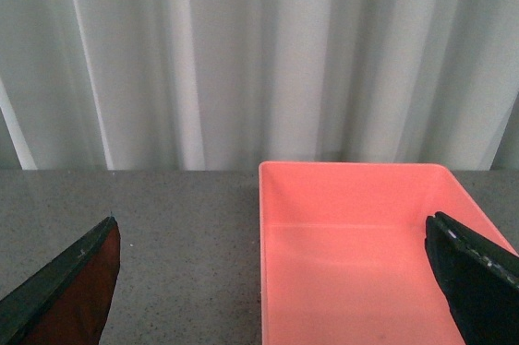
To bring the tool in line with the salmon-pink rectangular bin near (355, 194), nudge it right.
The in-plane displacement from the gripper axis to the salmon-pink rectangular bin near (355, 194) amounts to 15.9 cm to the right and 25.1 cm down.
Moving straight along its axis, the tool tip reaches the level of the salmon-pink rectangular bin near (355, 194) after 33.3 cm.
